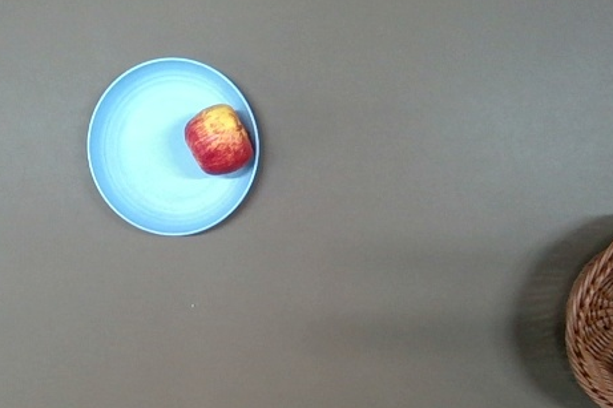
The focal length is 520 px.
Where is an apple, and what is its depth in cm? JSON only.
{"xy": [217, 136], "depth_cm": 53.4}
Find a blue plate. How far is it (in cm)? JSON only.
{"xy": [149, 178], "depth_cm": 61.7}
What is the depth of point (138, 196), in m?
0.62
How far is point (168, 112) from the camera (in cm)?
60.2
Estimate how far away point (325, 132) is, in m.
0.60
